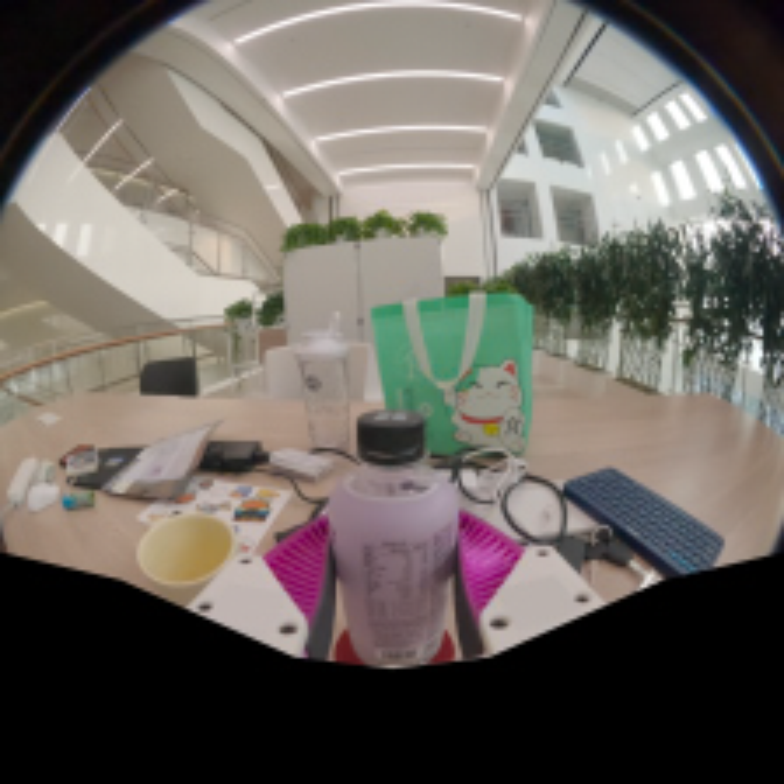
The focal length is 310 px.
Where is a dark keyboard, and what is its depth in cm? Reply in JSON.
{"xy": [617, 498], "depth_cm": 30.1}
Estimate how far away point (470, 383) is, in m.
0.461
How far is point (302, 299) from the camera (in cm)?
293.3
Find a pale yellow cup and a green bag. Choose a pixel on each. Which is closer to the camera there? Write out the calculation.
Pale yellow cup: pixel (180, 554), depth ≈ 18.7 cm
Green bag: pixel (463, 362), depth ≈ 45.6 cm
Comparison: 18.7 < 45.6
Closer: pale yellow cup
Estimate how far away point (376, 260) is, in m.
2.775
